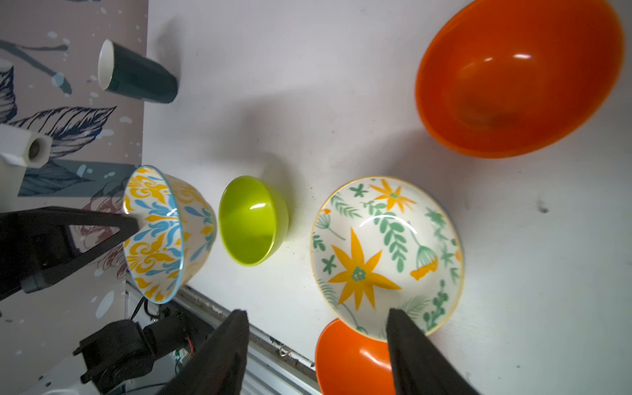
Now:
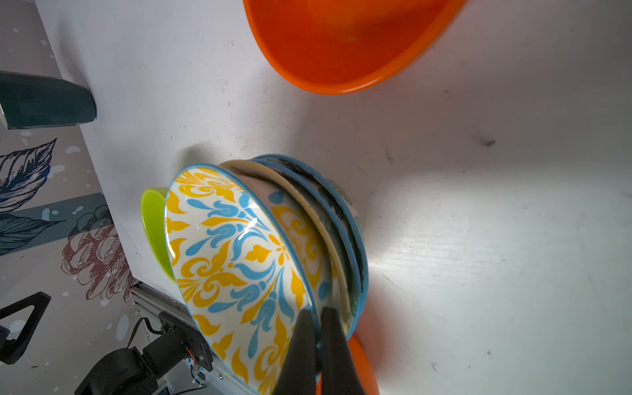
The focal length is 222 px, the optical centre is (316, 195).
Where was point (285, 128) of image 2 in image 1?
[381, 162]
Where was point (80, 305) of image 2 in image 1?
hidden
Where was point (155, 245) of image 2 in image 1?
[227, 224]
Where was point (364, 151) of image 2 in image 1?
[447, 195]
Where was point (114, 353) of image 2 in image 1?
[123, 322]
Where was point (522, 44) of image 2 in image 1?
[573, 159]
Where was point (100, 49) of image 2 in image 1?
[208, 53]
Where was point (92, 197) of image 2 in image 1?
[126, 167]
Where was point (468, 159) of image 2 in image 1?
[526, 218]
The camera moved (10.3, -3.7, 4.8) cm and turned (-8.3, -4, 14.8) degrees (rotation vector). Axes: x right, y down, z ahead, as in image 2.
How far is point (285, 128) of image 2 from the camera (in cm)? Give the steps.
In image 1: (381, 162)
Lens distortion: small
Corrected for the turn = (381, 162) rotated by (8.3, 4, -14.8) degrees = (385, 109)
Shift in x = 385 − 285 = 100 px
Pixels from centre = 385 − 316 = 69 px
Depth = (focal length × move right − pixels from centre × move ahead) ÷ shift = (222 × 10.3 − 69 × 4.8) ÷ 100 = (2286.6 − 331.2) ÷ 100 = 1955.4 ÷ 100 = 19.6 cm
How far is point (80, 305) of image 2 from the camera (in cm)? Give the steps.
In image 1: hidden, so can't triangulate
Estimated depth ≈ 56.7 cm
